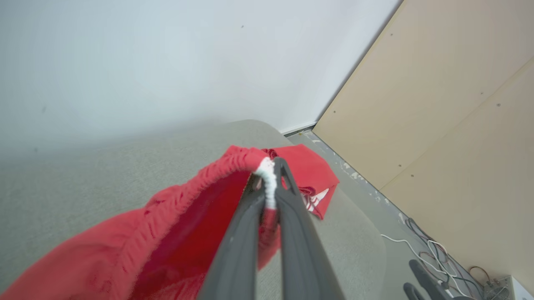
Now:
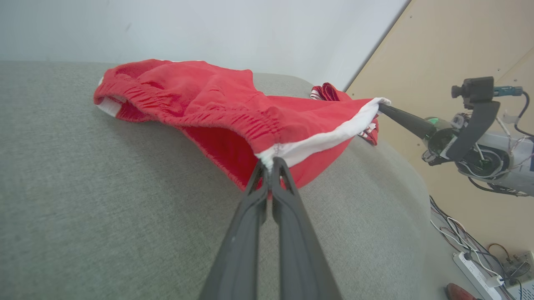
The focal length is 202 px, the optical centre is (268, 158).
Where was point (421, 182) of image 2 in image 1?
[375, 247]
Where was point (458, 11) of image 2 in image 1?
[432, 32]
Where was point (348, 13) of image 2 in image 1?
[312, 47]
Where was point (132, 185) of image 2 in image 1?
out of view
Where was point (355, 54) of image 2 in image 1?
[328, 79]
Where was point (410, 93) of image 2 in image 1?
[387, 115]
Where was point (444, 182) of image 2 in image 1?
[424, 204]
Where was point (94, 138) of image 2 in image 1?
out of view
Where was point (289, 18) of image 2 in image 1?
[243, 66]
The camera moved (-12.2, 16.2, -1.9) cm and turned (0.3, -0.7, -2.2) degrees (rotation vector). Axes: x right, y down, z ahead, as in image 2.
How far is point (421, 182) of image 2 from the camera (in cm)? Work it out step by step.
In image 1: (375, 247)
Lens distortion: small
With the camera's turn undone = (375, 247) rotated by (-0.3, 0.7, 2.2) degrees = (375, 253)
Shift in y = 253 - 182 = 71 px
Pixels from centre = 253 - 158 = 95 px
Depth = (focal length × move down - pixels from centre × move ahead) / shift = (202 × 16.2 - 95 × (-1.9)) / 71 = (3272.4 - (-180.5)) / 71 = 3452.9 / 71 = 48.6 cm
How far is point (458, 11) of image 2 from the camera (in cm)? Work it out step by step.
In image 1: (432, 32)
Lens distortion: too large to triangulate
Estimated depth ≈ 90.1 cm
